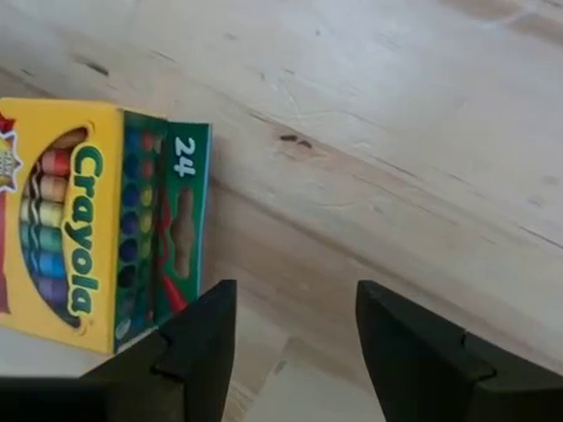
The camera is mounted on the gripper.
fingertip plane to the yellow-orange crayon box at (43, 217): 0.6 in
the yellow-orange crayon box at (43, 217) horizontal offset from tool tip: 2.9 in left
